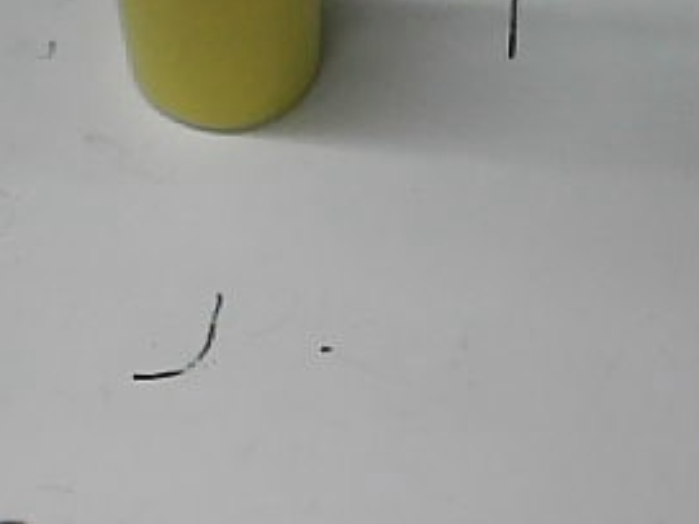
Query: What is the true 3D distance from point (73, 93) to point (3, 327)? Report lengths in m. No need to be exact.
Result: 0.09 metres
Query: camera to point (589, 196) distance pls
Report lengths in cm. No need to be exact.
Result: 41 centimetres
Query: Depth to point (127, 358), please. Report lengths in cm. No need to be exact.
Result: 37 centimetres
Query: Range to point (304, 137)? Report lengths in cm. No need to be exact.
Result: 41 centimetres
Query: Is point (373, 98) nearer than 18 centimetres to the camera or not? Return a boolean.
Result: False
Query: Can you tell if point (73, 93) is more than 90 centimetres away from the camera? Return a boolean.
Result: False
